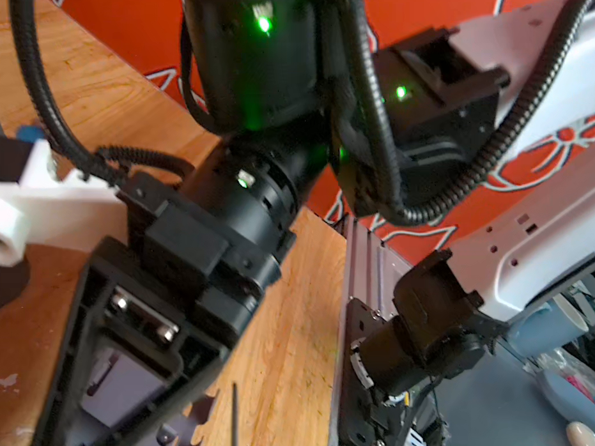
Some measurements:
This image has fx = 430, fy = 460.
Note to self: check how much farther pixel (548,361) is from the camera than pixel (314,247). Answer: My estimate is 267 mm.
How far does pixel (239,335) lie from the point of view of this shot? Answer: That's 173 mm.
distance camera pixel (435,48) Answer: Depth: 214 mm.
